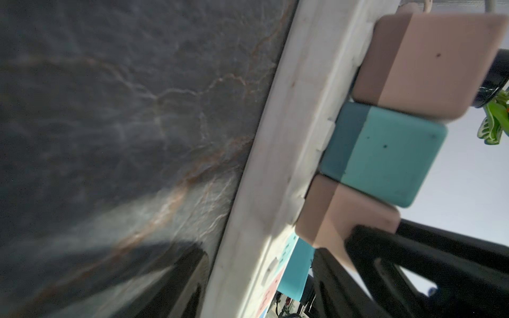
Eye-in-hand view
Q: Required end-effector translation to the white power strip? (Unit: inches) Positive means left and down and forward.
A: [-1.2, -3.8, +0.9]
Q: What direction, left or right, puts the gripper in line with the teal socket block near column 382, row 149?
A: right
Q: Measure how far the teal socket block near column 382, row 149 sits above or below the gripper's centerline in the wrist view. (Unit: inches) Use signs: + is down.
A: -2.0
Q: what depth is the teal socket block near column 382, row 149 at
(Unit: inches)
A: 3.4
